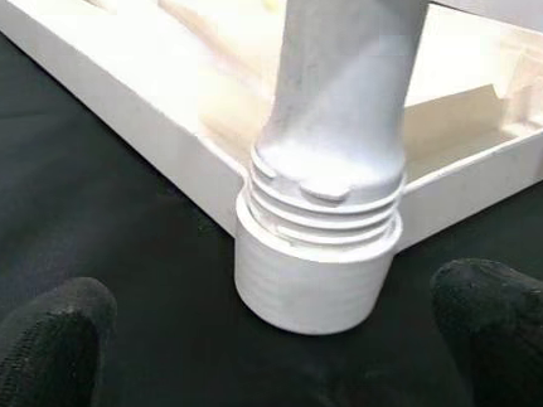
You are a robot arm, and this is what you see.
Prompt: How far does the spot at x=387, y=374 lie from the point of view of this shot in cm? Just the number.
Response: 16.4

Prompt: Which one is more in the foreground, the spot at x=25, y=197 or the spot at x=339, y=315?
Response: spot at x=339, y=315

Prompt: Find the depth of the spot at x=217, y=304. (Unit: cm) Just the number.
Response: 18.2

